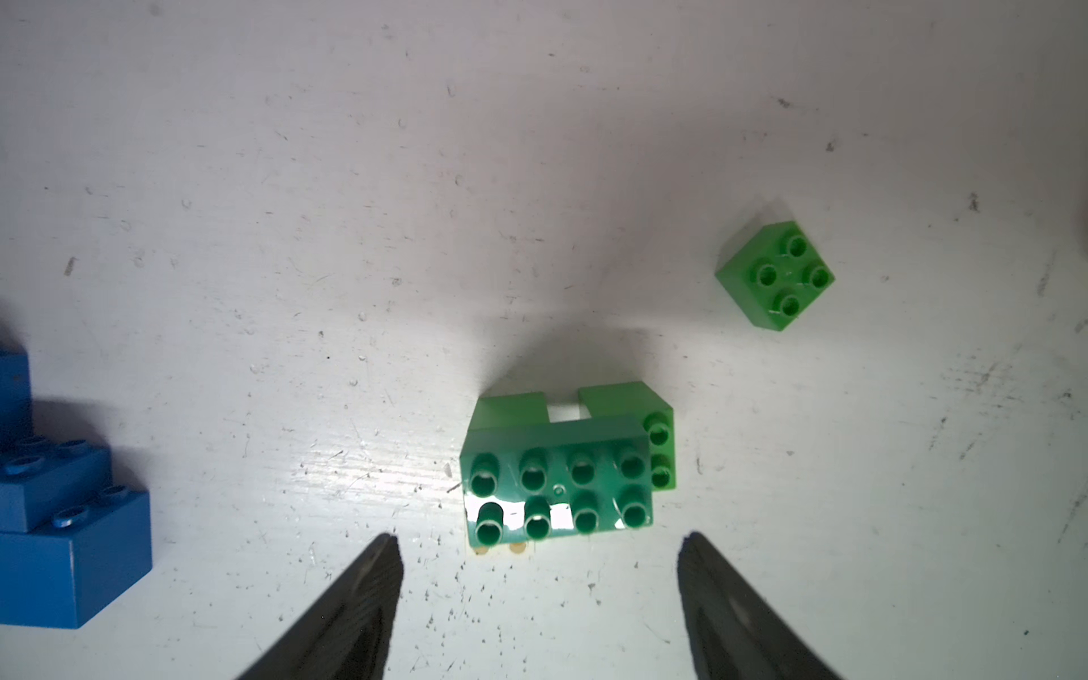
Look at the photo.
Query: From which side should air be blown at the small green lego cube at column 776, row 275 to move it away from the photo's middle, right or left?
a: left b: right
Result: a
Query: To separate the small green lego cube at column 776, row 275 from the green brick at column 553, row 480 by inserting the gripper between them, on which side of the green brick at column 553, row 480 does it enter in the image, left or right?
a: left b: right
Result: b
